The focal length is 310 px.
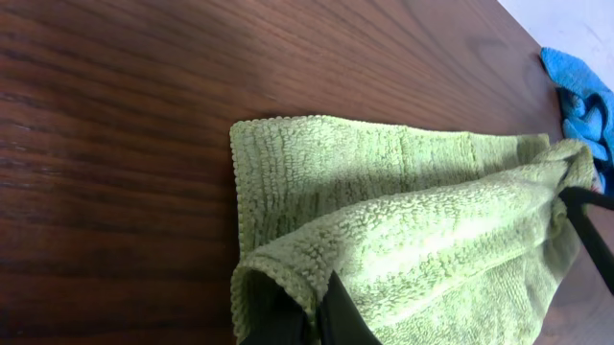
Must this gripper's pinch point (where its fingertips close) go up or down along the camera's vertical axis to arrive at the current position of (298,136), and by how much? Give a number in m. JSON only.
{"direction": "up", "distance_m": 0.048}

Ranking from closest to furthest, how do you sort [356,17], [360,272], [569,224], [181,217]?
[181,217]
[360,272]
[356,17]
[569,224]

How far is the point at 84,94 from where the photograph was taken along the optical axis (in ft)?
0.274

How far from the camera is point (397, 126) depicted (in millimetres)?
165

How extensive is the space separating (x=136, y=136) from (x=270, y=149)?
1.66 inches

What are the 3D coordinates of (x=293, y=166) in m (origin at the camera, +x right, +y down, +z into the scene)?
(-0.006, -0.003, 0.116)

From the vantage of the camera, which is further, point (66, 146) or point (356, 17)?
point (356, 17)

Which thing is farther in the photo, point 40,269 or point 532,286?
point 532,286

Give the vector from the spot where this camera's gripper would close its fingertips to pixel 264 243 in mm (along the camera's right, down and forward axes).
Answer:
(-14, -10, 8)

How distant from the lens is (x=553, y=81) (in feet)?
1.457

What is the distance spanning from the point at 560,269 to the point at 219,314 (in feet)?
0.853

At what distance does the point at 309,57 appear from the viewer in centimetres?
14.2

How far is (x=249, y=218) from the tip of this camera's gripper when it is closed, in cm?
2.7

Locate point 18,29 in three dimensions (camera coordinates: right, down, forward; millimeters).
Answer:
(-73, -36, 78)

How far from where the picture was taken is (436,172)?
0.584 ft

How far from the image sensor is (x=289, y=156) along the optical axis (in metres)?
0.115

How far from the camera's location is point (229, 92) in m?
0.112

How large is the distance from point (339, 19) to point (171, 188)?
12.3cm

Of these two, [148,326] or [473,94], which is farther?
[473,94]

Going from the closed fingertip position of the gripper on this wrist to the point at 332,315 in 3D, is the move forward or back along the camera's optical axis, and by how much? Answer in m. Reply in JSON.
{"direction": "back", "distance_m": 0.031}

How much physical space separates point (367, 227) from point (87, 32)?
10.6 cm

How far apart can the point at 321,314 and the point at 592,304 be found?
15.84 inches

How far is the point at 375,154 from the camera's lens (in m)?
0.149

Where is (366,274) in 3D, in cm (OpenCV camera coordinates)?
(2.1, 3.8, 11.5)

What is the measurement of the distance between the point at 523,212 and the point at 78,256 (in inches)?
9.10

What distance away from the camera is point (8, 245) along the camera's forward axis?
68 mm

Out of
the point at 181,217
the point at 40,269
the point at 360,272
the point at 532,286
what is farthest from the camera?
the point at 532,286
